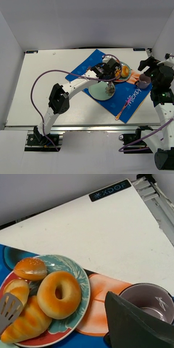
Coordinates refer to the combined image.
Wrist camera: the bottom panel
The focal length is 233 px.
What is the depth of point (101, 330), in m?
0.435
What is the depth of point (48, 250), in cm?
58.6
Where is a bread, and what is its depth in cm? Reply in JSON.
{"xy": [28, 321], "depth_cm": 43.2}
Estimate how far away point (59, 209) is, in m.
0.651
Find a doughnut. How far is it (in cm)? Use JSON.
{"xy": [62, 295], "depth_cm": 44.2}
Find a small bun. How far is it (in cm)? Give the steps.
Location: (31, 270)
Opposite edges: (15, 267), (47, 271)
Apparent span = sqrt((47 - 15)^2 + (271 - 267)^2) = 32 px
Actual span ≈ 6.8 cm
Depth = focal length * actual span / apparent span = 233 * 6.8 / 32 = 49.5 cm
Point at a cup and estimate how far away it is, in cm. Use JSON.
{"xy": [151, 300], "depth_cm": 37.8}
